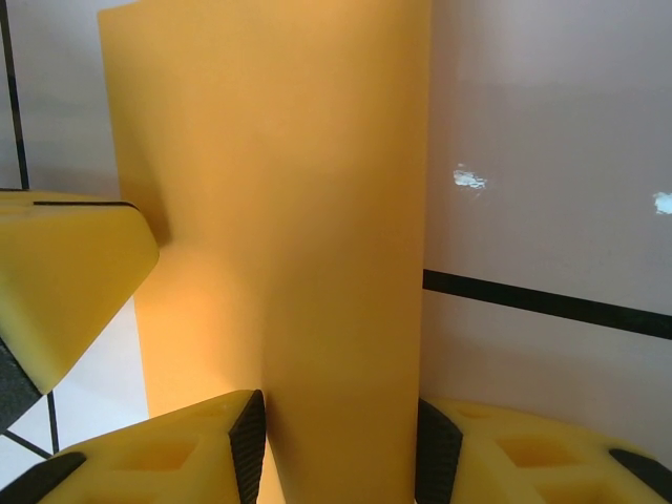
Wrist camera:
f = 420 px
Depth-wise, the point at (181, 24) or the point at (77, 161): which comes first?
point at (181, 24)
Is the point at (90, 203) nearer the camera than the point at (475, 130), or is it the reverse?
point at (475, 130)
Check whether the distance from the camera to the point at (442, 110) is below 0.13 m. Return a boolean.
True
